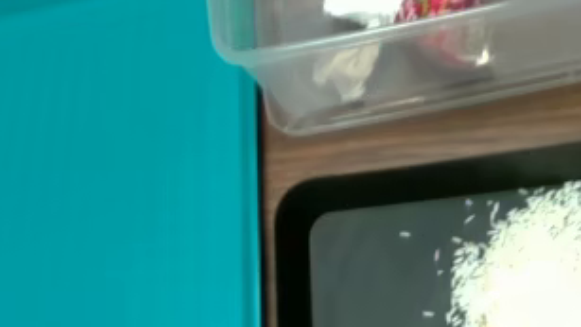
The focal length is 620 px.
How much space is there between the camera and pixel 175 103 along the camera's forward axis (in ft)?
1.524

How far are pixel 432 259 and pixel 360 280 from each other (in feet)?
0.150

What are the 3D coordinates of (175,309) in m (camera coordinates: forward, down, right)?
(0.406, 0.094, -0.073)

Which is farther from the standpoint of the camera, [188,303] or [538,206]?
[188,303]

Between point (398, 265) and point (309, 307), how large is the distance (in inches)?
2.37

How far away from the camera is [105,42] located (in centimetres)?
50.5

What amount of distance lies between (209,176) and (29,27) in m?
0.231

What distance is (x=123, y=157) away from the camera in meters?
0.460

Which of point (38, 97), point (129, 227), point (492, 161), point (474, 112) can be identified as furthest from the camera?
point (38, 97)

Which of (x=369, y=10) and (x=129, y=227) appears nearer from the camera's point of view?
(x=369, y=10)

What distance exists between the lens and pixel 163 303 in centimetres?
40.9

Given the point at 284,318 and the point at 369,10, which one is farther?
the point at 369,10

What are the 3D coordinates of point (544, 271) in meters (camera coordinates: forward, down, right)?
(0.343, 0.062, 0.146)

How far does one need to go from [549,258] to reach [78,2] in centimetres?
42.2

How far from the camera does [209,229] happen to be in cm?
41.9

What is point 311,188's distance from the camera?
37.2cm

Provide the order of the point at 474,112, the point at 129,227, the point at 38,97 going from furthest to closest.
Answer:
the point at 38,97 → the point at 129,227 → the point at 474,112

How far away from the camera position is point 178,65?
476 mm

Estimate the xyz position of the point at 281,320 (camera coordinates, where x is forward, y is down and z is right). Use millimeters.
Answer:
(365, 92, -5)

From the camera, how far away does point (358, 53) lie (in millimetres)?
341

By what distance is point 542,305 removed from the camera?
0.336m

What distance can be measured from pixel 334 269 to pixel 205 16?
228 millimetres

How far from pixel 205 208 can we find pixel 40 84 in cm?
19.1
